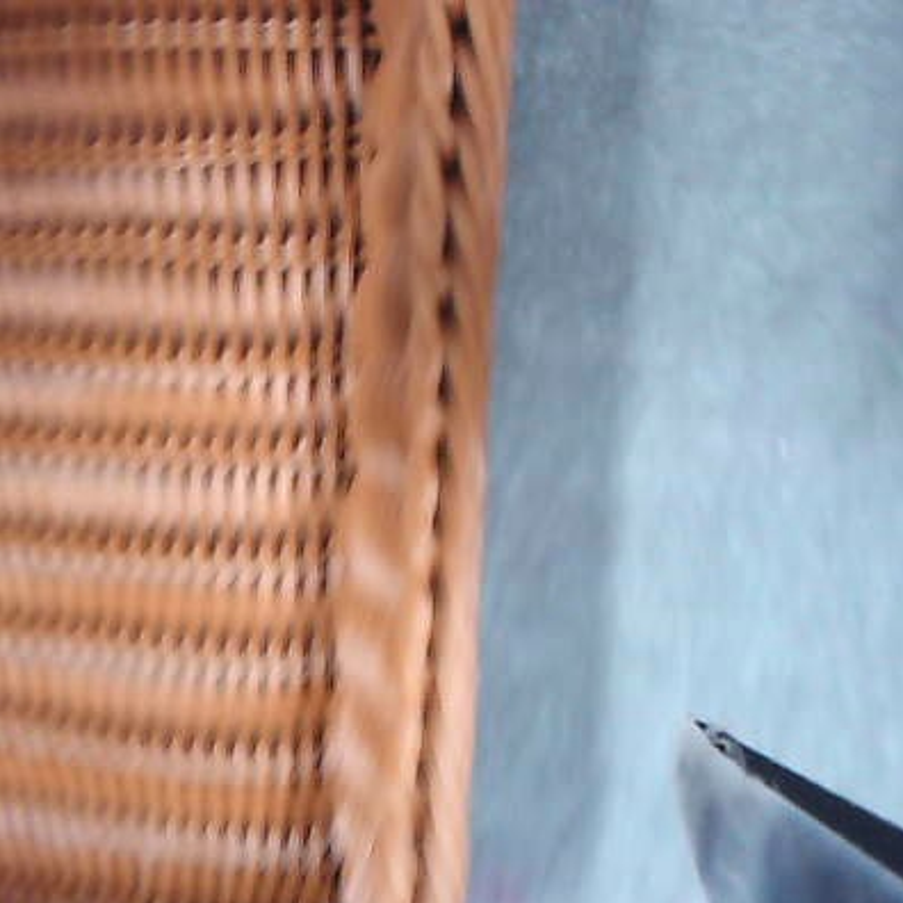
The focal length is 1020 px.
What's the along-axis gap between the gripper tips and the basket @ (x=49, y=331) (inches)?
4.6in
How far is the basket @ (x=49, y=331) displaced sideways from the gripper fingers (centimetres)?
6.6cm to the left
